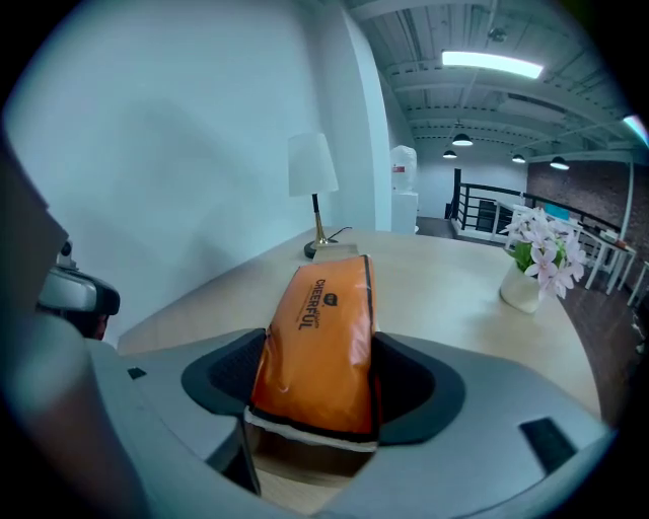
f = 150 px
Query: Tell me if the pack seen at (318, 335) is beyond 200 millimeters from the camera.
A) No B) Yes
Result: A
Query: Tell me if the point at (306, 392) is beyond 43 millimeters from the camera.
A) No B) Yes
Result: B
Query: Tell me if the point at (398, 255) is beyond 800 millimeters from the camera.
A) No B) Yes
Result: A
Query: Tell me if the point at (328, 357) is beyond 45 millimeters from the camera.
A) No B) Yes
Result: B
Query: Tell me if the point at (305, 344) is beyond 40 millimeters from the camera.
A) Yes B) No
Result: A
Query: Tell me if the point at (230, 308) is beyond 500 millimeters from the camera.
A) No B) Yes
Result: A
